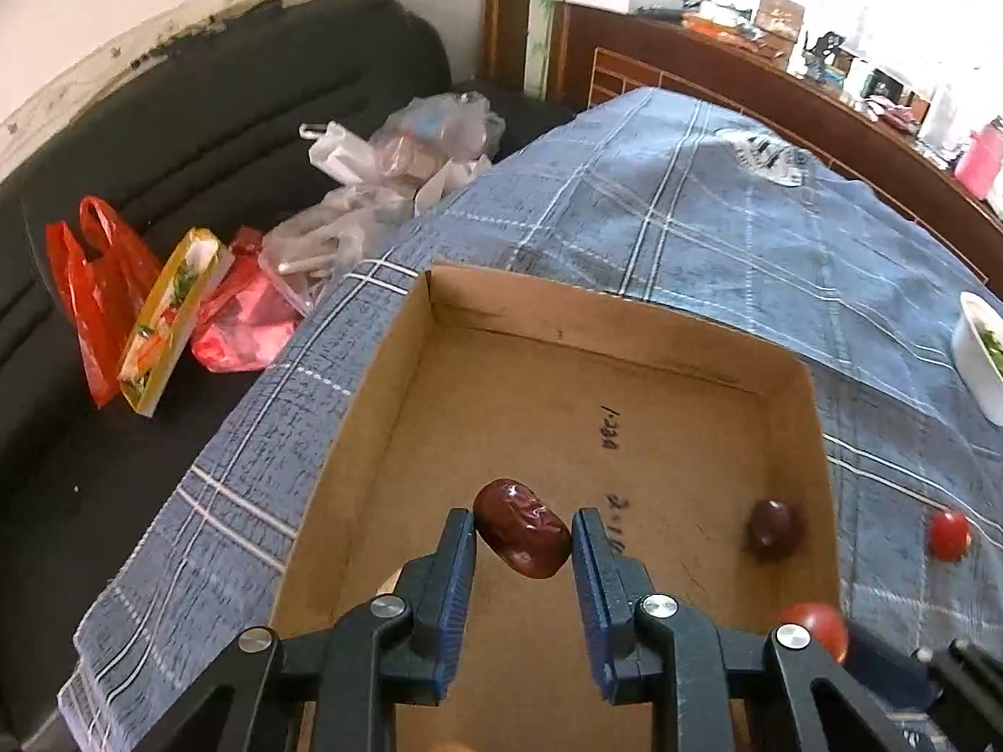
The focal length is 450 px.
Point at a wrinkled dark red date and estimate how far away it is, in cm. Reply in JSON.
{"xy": [520, 536], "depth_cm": 11.6}
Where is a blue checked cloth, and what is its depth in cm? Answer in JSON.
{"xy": [725, 221], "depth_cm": 32.5}
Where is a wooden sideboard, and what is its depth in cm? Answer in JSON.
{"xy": [796, 99], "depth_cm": 54.2}
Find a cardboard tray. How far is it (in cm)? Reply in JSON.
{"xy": [616, 336], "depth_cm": 22.2}
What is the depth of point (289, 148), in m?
0.706
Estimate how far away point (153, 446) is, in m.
0.508
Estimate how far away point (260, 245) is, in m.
0.600
